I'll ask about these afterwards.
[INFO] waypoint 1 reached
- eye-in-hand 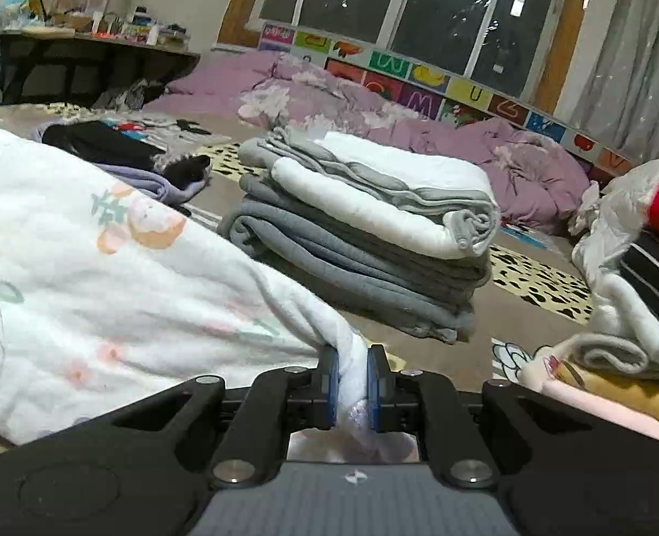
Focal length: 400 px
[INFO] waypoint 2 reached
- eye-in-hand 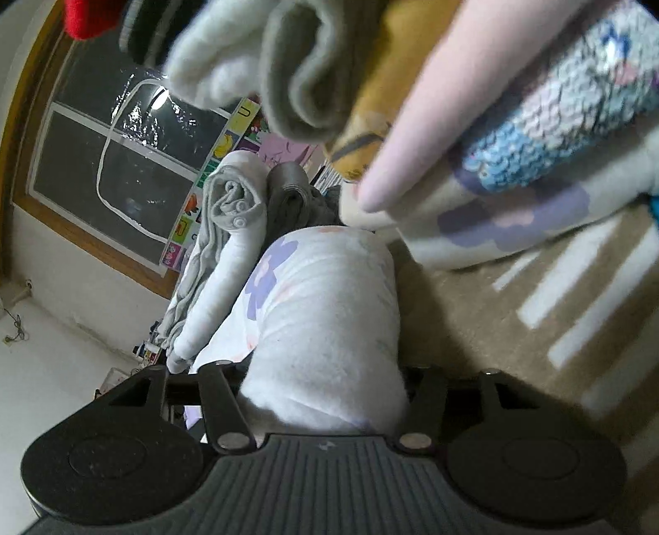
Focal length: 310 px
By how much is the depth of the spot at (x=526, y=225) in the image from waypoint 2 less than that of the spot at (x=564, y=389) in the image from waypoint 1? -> 4.3 inches
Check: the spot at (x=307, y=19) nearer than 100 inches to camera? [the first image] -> yes
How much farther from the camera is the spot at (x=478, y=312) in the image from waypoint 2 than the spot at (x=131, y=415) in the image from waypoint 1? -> 1.5 inches
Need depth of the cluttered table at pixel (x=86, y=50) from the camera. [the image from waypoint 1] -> roughly 62.8 inches
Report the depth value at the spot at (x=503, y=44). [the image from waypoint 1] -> roughly 52.9 inches
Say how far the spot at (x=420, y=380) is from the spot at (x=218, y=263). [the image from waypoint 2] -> roughly 7.0 inches
